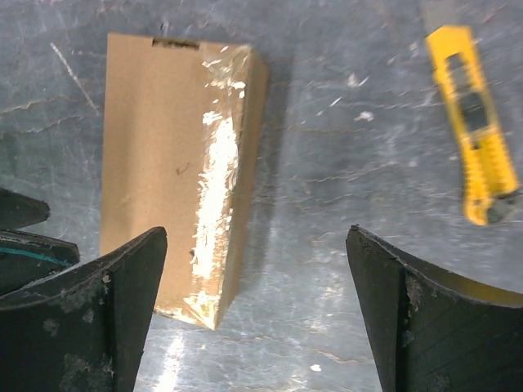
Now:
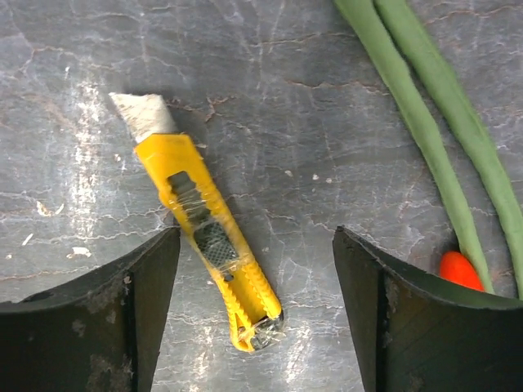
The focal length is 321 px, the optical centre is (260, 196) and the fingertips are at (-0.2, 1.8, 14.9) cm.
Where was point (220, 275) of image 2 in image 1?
[469, 141]
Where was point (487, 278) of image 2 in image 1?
out of view
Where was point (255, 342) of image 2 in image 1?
[491, 212]
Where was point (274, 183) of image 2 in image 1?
out of view
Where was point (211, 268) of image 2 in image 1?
[464, 134]
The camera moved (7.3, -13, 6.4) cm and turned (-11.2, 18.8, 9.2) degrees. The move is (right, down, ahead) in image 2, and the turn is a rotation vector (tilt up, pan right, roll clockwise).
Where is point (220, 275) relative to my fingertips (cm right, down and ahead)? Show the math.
Same point in image 1: (469, 141)
Lens distortion: small
With the camera's turn undone = (469, 141) rotated by (11.2, -18.8, -9.2) degrees = (335, 63)
Disparity in y = 63 − 275 = -212 px
Pixels from centre = 63 − 196 = -133 px
Depth = (focal length × move down − pixels from centre × move ahead) / disparity = (321 × (-13) − (-133) × 6.4) / (-212) = (-4173 − (-851.2)) / (-212) = -3321.8 / (-212) = 15.7 cm
Right of the camera = (x − centre x) × depth / focal length = (220 − 260) × 15.7 / 321 = -2.0 cm
Down from the camera = (y − centre y) × depth / focal length = (275 − 196) × 15.7 / 321 = 3.9 cm
Offset = (right, down, depth) − fingertips = (-2.0, 3.9, 15.7) − (-0.2, 1.8, 14.9) = (-1.8, 2.1, 0.8) cm
If I closed now, would that point be between the fingertips? no
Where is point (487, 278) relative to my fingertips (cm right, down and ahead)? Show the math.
Same point in image 1: out of view, so can't triangulate
Depth ≈ 17.4 cm
Right of the camera ≈ 12.5 cm
Down from the camera ≈ 4.5 cm
Offset = (right, down, depth) − fingertips = (12.5, 4.5, 17.4) − (-0.2, 1.8, 14.9) = (12.7, 2.7, 2.5) cm
If I closed now, would that point be between the fingertips? no
